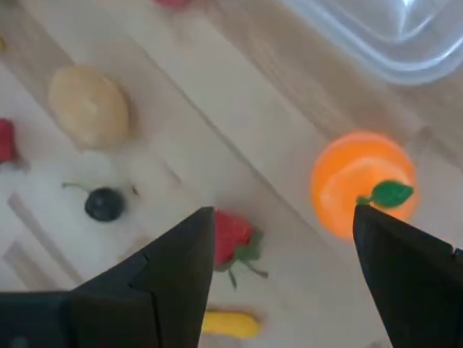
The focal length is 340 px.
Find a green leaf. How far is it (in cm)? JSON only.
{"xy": [393, 193], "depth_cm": 15.2}
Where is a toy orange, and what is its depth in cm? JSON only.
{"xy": [363, 169], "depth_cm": 15.5}
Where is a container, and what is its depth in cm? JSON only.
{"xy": [407, 18], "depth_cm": 17.8}
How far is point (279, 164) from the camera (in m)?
0.210
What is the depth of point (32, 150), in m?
0.264
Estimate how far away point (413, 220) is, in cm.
19.3
